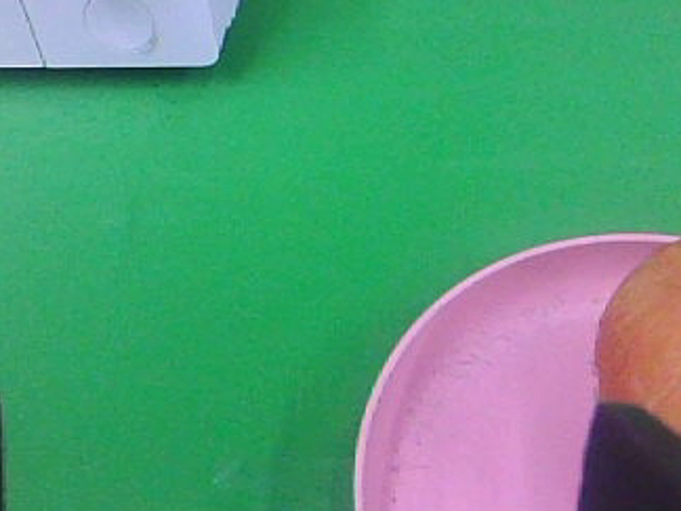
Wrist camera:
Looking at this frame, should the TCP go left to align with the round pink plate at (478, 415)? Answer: no
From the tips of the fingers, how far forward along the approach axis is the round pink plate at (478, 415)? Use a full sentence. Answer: Looking down the gripper's axis, the fingertips are behind the round pink plate at (478, 415) by 23.1 cm.
